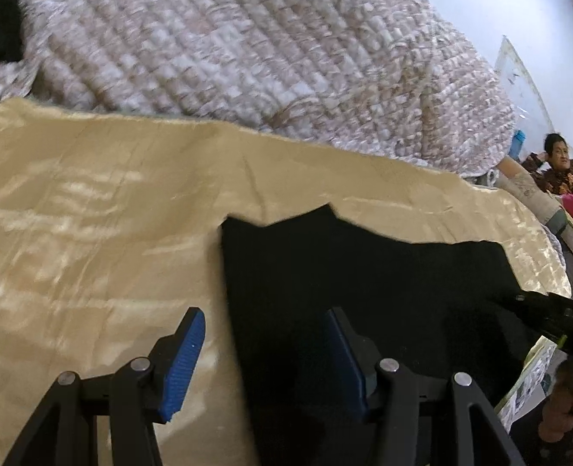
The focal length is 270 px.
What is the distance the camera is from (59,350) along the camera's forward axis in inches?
3.70

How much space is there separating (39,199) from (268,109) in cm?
37.9

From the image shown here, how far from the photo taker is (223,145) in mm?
333

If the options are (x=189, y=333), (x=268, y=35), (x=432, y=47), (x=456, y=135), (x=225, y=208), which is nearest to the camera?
(x=189, y=333)

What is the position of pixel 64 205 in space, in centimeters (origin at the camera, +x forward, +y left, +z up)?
(17.2, 19.5, 2.7)

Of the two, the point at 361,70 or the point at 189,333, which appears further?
the point at 361,70

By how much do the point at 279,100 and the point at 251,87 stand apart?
5.6 cm

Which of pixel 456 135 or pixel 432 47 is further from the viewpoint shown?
pixel 456 135

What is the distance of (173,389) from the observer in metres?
0.067

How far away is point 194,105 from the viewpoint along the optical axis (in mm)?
384

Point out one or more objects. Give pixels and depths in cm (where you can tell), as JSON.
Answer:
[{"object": "quilted beige blanket", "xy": [245, 41], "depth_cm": 36.7}, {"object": "gold satin sheet", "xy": [64, 240], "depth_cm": 15.3}, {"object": "seated person", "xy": [560, 166]}, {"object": "black pants", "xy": [358, 287]}]

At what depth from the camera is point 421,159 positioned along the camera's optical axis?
641 millimetres

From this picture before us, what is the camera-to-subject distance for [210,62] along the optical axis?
0.359 metres

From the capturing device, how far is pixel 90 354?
10.3 centimetres

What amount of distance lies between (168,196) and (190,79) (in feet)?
0.835

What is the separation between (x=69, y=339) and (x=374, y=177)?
438mm

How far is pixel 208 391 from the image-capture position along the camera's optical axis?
115 millimetres

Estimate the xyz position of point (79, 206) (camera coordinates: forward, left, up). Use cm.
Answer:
(18.2, 18.3, 2.6)
